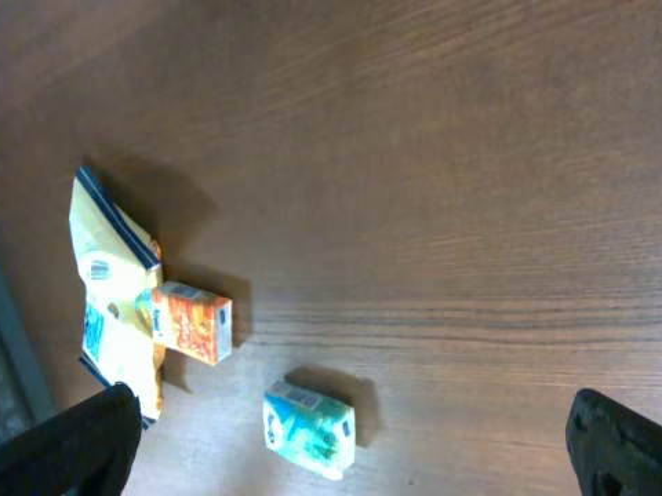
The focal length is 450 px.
With x increasing toward the image's left edge, which of the orange plastic-wrapped tissue pack at pixel (192, 312) or the teal pack at pixel (308, 419) has the smaller x? the teal pack
Trimming one side off the image so that the orange plastic-wrapped tissue pack at pixel (192, 312) is cut out, which side goes, the right or left? left
